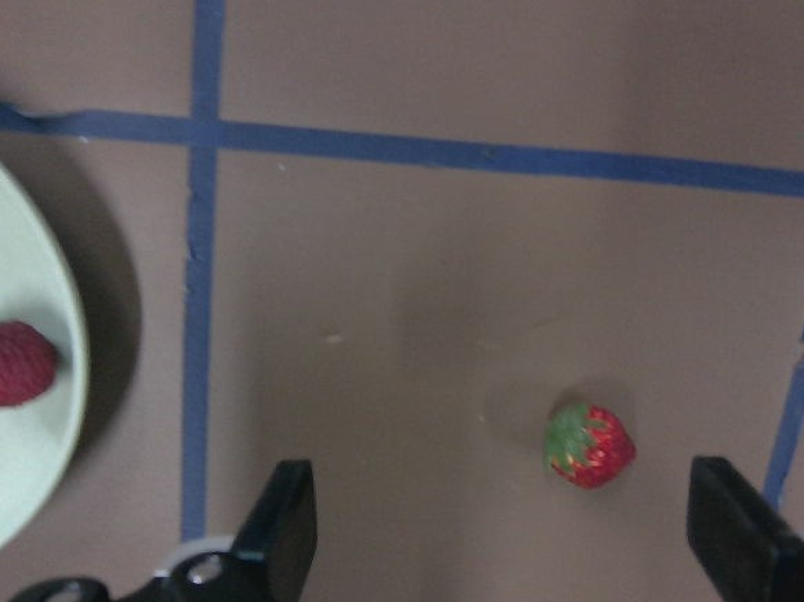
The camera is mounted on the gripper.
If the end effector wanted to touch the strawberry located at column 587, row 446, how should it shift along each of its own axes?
Right: 1.4 inches, down: 0.9 inches, forward: 3.1 inches
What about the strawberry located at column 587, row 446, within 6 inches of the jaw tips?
Yes
